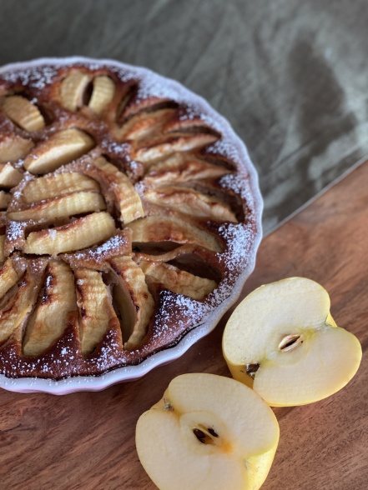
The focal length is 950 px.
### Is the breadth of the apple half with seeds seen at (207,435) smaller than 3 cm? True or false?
False

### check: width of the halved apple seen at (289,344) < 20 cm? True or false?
True

